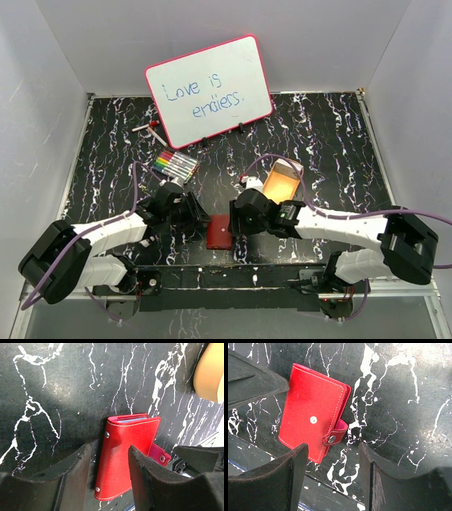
Prompt: What lateral offset do the fingertips have to make up to be aligned with the holder at pixel (x=123, y=455)? Reply in plain English.
Response: The lateral move that lines the hand up with the holder at pixel (x=123, y=455) is 1.6cm right.

